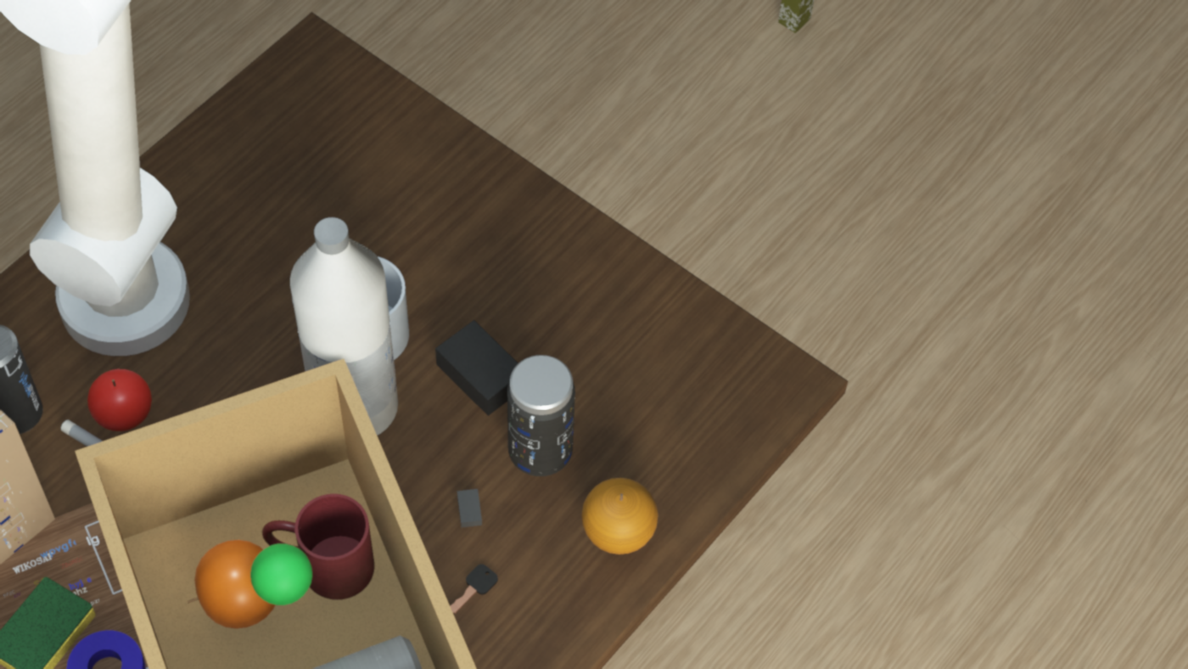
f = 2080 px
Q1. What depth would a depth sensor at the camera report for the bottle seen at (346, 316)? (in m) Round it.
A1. 1.9 m

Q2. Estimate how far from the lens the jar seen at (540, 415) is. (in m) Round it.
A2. 2.0 m

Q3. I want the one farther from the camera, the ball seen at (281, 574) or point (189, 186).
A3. point (189, 186)

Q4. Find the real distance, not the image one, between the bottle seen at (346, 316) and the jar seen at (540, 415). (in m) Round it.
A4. 0.2 m

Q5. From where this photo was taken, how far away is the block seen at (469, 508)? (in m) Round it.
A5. 2.1 m

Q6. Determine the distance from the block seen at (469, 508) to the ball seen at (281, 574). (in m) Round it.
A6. 0.2 m

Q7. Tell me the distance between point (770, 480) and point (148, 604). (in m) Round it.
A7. 1.2 m

